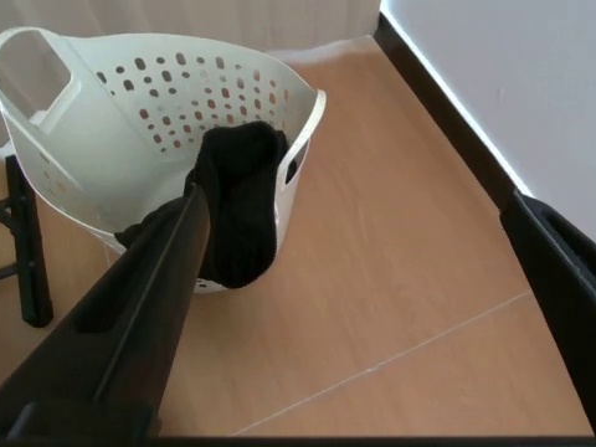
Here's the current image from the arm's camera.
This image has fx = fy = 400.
camera to the point at (571, 113) distance pls
Roughly is fine.

approximately 63 centimeters

Which is more close to camera, the point at (157, 61) or the point at (476, 245)?

the point at (157, 61)

Which one is closer up, the point at (221, 87) or the point at (463, 78)?

the point at (221, 87)

